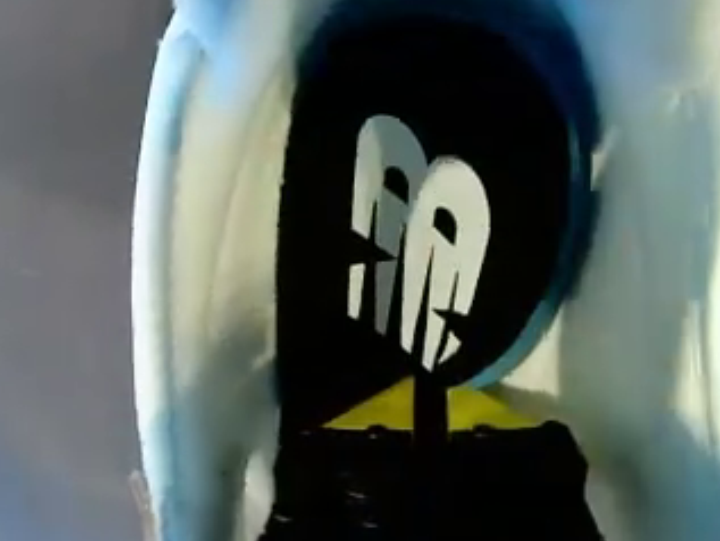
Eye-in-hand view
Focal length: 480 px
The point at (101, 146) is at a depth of six inches.
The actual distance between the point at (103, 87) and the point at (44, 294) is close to three inches.
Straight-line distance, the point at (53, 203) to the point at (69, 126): one inch.
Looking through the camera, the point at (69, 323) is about six inches away.
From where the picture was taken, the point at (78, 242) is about six inches away.
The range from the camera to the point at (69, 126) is six inches.
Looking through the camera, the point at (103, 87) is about six inches away.
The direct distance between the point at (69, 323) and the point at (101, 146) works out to three inches.
